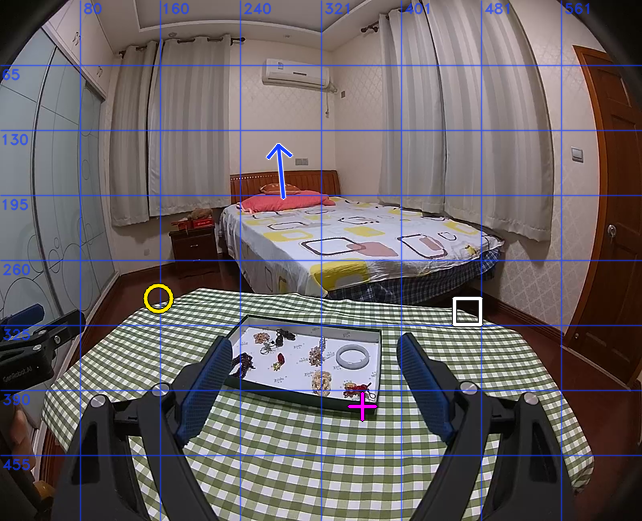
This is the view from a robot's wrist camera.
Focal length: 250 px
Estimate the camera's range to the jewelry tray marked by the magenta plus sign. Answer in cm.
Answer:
Looks like 34cm.
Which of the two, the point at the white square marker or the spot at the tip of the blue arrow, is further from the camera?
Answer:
The spot at the tip of the blue arrow, I'd say.
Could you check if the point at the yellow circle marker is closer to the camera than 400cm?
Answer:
Yes.
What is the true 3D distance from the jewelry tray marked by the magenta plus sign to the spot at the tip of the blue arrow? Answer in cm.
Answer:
That's roughly 287cm.
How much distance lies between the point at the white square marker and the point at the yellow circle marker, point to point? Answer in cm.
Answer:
My estimate is 242cm.
